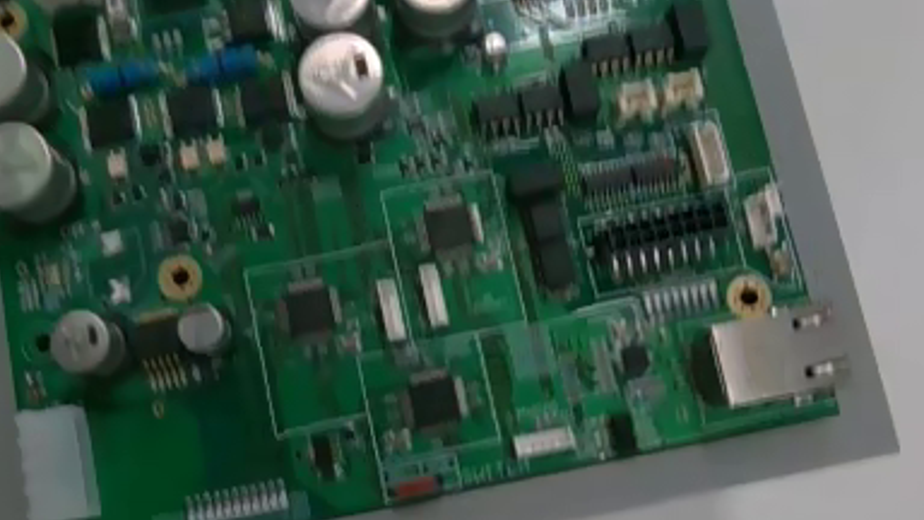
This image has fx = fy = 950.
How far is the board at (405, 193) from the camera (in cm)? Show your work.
Real span ≈ 16.9 cm
Opposite edges: (1, 279), (759, 118)
Span in the image = √((759 − 1)² + (279 − 118)²) = 775 px
Depth = focal length × real span / span in the image = 950 × 16.9 / 775 = 20.7 cm
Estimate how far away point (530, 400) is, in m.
0.200
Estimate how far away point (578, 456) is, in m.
0.198
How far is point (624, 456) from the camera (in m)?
0.197
